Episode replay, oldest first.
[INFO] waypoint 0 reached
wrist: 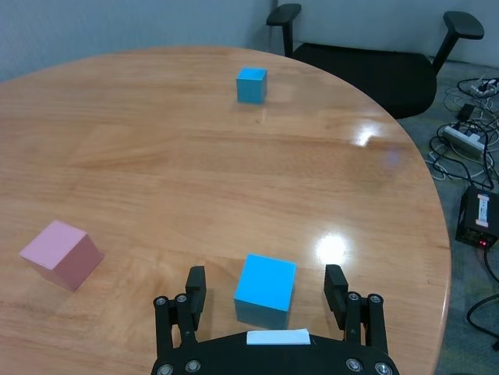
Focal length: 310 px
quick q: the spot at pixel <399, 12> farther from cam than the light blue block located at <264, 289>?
Yes.
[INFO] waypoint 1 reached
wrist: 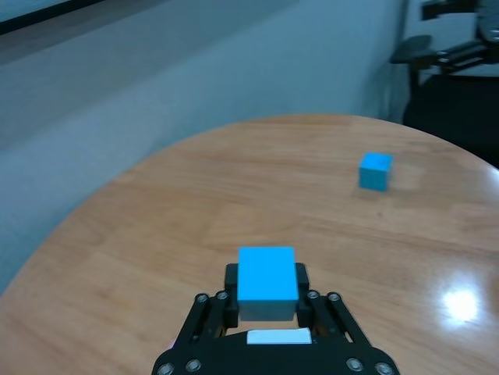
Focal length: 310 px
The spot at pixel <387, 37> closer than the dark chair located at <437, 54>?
No.
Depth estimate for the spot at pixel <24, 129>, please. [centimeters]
The camera is 41.0 cm from the spot at pixel <24, 129>.
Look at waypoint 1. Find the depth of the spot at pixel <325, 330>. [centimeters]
Its depth is about 12.5 cm.
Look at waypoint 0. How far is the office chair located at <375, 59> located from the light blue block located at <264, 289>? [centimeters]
About 125.9 cm, straight-line.
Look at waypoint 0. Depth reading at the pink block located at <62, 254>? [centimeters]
Around 19.0 cm.
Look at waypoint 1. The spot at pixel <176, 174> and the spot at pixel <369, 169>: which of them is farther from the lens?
the spot at pixel <176, 174>
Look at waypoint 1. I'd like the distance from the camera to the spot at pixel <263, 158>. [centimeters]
Maybe 45.8 cm.
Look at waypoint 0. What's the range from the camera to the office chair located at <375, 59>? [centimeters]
I'd estimate 117.9 cm.
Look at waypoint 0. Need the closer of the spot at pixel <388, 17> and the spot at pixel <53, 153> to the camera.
The spot at pixel <53, 153> is nearer.
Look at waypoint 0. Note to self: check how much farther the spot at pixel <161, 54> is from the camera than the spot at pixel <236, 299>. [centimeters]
Approximately 31.7 cm.
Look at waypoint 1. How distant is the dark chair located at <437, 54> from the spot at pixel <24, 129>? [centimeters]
It comes to 50.0 cm.
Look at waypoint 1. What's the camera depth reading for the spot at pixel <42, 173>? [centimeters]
44.1 cm from the camera.
